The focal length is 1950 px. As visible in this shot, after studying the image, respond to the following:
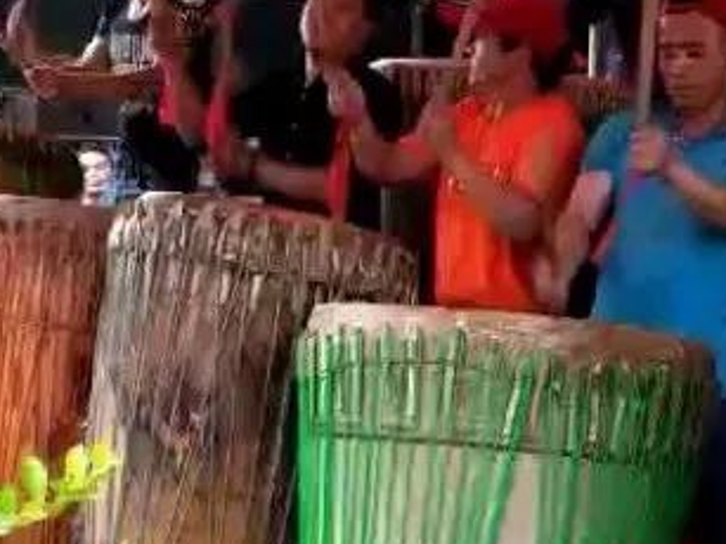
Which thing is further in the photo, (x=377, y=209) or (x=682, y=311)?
(x=377, y=209)

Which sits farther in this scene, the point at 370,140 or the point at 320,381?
the point at 370,140

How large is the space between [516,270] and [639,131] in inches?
14.5

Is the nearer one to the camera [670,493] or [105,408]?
[670,493]

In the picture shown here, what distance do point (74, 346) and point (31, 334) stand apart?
0.08 m

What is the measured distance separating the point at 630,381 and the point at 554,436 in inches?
4.3

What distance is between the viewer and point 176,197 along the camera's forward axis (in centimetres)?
276

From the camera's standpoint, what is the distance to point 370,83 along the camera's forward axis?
379 cm

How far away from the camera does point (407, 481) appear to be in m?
2.33

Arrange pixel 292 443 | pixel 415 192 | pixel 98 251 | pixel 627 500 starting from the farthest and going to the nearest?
pixel 415 192 → pixel 98 251 → pixel 292 443 → pixel 627 500

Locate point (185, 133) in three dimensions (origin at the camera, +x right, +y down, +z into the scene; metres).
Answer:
(-0.36, -0.28, 3.98)

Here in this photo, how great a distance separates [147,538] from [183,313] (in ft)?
1.07

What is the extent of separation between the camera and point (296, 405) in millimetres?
2650

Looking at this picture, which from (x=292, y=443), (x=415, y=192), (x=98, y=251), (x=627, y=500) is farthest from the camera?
(x=415, y=192)

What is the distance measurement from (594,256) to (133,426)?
92cm

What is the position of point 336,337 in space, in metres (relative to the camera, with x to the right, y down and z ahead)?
(-0.03, 0.08, 2.39)

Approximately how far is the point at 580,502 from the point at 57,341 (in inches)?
49.6

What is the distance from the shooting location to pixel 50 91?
480 cm

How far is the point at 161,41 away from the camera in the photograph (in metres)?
4.04

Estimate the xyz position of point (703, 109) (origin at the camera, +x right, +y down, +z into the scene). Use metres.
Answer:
(0.55, -0.26, 3.18)

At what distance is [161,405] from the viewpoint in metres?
2.73

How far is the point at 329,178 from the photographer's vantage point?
12.2 feet

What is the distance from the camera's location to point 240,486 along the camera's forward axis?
2727 mm
